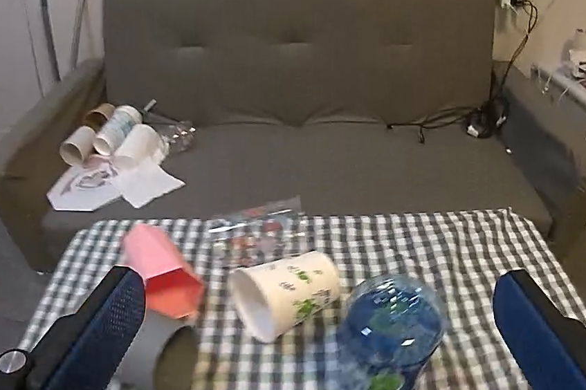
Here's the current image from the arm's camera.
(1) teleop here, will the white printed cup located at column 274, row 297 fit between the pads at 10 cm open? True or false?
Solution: true
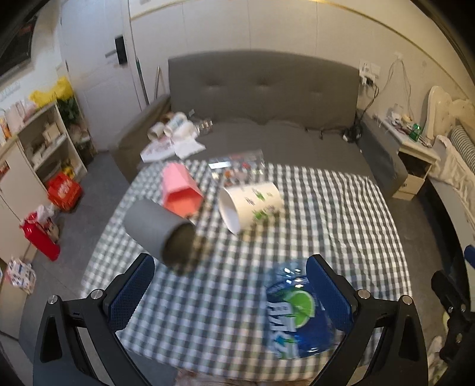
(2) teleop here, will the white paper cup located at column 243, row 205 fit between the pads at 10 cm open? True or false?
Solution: true
